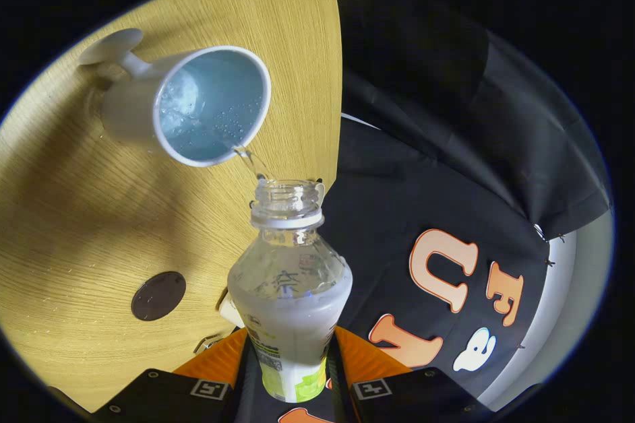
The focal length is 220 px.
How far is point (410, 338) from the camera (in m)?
0.592
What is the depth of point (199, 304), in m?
0.415
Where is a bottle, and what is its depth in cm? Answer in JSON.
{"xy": [290, 300], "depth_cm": 8.1}
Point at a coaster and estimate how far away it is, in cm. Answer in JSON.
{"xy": [159, 296], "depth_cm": 26.1}
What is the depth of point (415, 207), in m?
0.805
